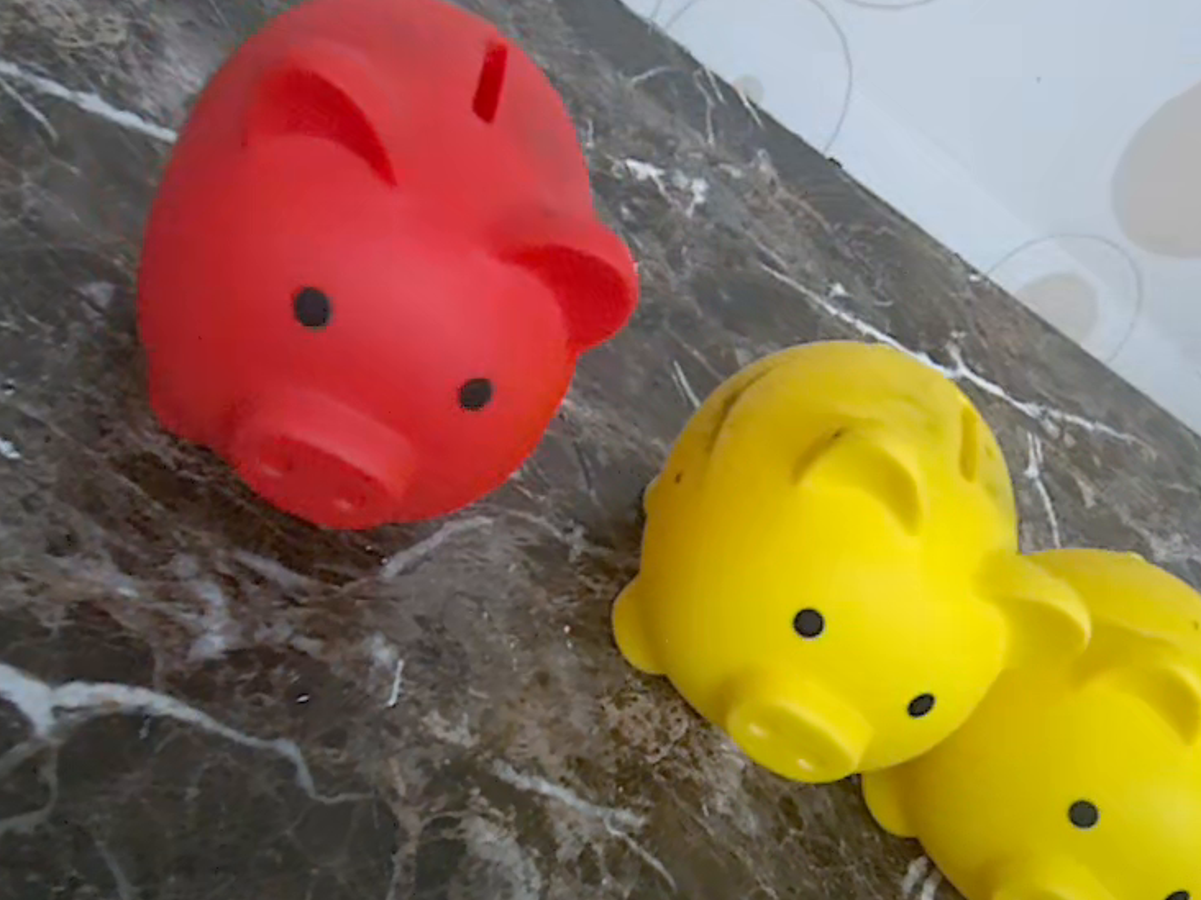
<question>Give me the width of the pig at <837, 594>, please. Reply in plain English.</question>
<answer>I'd say 103 mm.</answer>
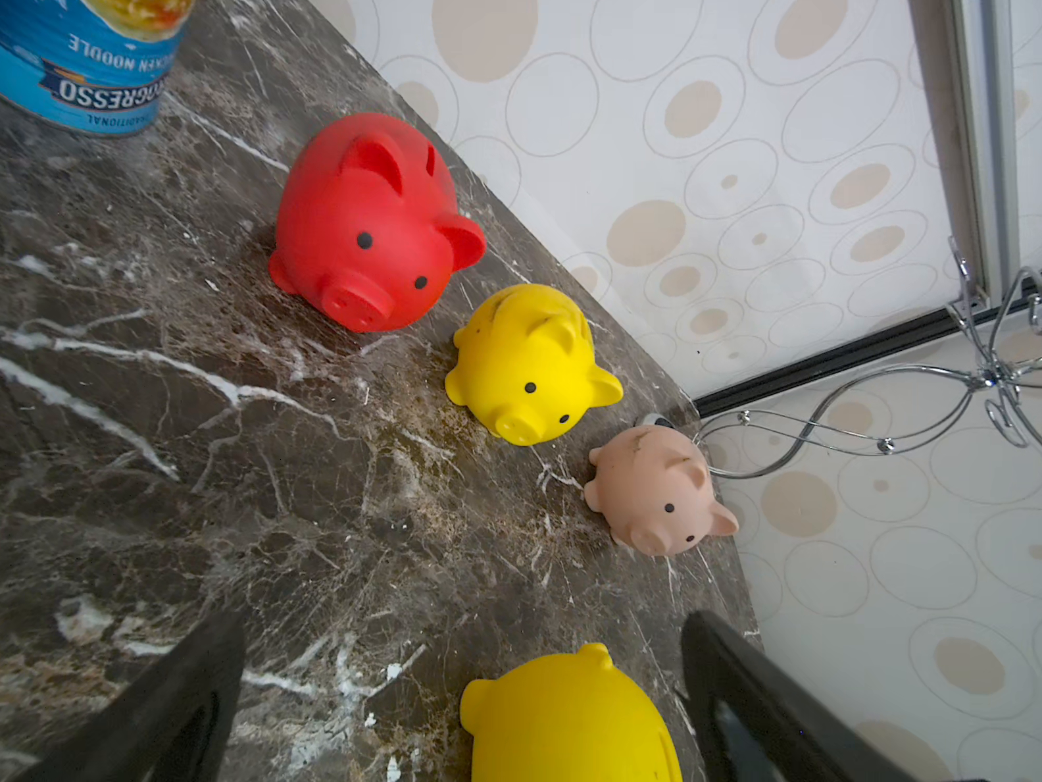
<question>Give me the width of the pale pink piggy bank at <650, 490>, please. Reply in plain English.</question>
<answer>I'd say 98 mm.</answer>
